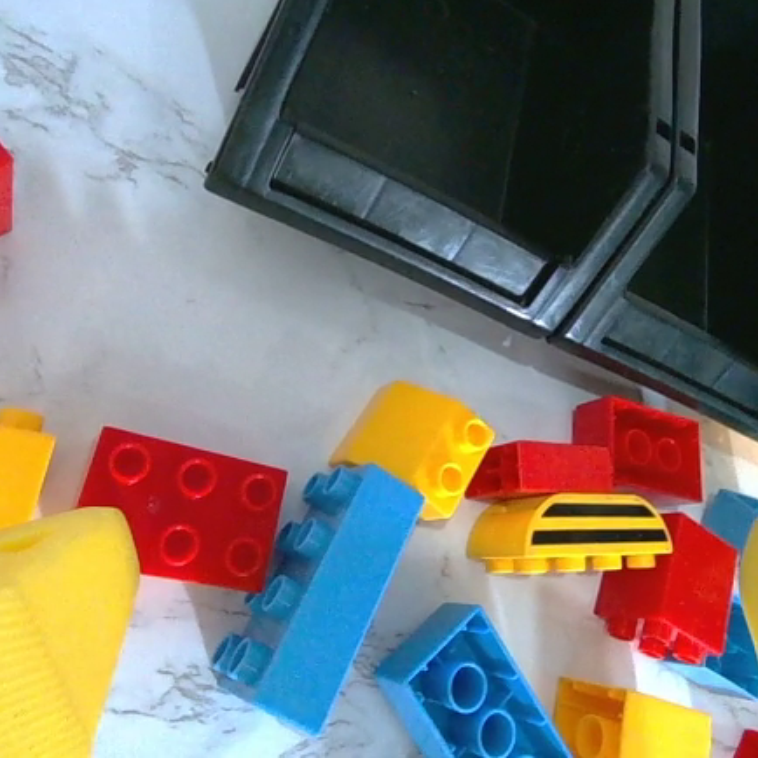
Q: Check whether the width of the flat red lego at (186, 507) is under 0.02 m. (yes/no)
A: No.
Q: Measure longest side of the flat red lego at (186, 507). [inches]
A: ~1.9 in.
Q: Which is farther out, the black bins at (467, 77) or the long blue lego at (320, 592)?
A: The black bins.
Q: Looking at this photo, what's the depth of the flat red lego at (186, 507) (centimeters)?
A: ~16.6 cm.
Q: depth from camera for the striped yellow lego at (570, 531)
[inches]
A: ~8.3 in.
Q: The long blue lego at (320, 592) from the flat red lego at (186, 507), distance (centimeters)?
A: ~3.9 cm.
